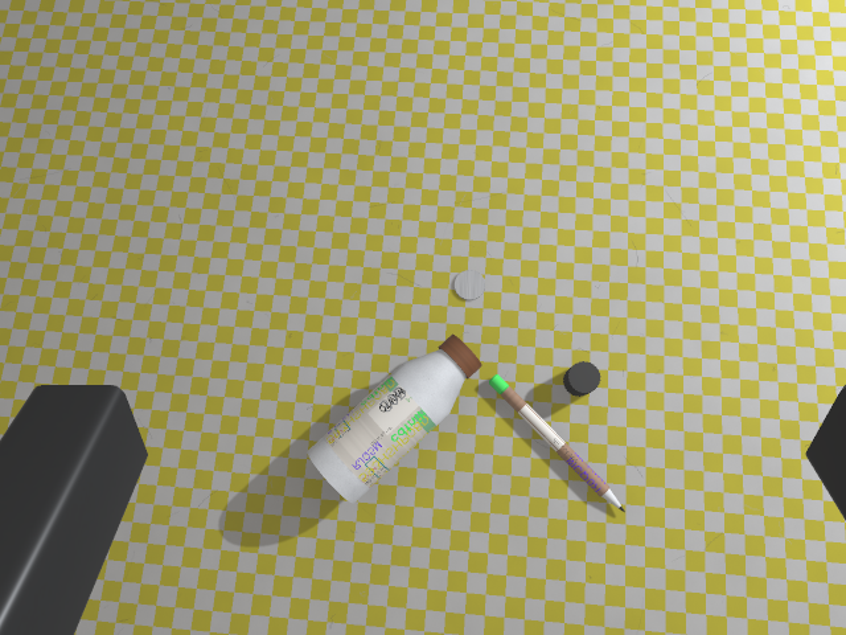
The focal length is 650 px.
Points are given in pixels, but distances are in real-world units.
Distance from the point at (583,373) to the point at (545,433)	1.9 inches
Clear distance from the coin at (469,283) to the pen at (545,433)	2.3 inches
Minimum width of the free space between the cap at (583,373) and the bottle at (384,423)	2.3 inches
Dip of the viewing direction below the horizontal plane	77°
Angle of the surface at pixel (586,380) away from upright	90°
